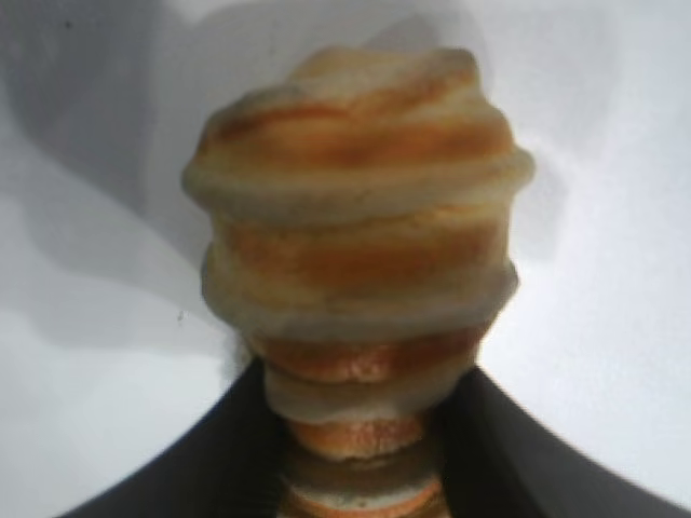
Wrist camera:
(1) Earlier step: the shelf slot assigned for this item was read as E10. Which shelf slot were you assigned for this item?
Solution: The assigned shelf slot is E10.
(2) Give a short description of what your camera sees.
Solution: A ridged object with orange and cream bands sits between two dark gripper fingers. Behind it is a plain white surface with soft grey shadows, and I can't tell for sure what the object is.
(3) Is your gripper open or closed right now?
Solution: It looks closed around an object, with one finger on each side of it.
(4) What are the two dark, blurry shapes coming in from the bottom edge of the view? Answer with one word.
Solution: Fingers
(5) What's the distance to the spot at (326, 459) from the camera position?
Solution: ~3.6 inches
